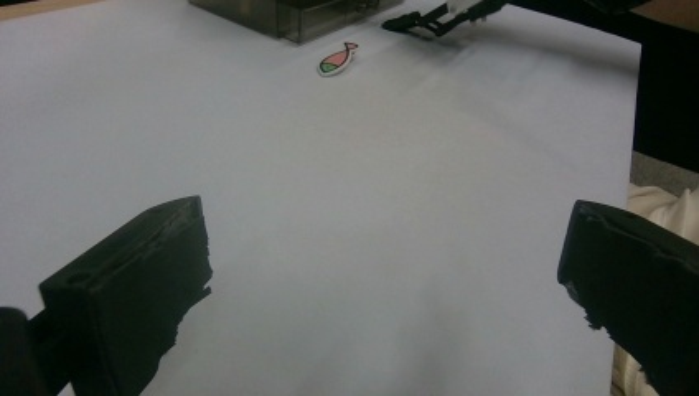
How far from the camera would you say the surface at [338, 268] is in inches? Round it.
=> 7 in
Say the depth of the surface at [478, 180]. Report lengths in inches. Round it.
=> 9 in
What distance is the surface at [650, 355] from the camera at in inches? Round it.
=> 3 in
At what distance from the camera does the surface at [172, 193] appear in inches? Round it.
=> 8 in
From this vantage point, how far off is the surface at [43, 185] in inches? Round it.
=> 7 in
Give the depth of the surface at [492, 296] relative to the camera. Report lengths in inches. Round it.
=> 7 in
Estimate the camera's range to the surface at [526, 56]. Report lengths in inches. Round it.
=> 16 in
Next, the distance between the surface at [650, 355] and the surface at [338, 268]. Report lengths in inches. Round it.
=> 5 in
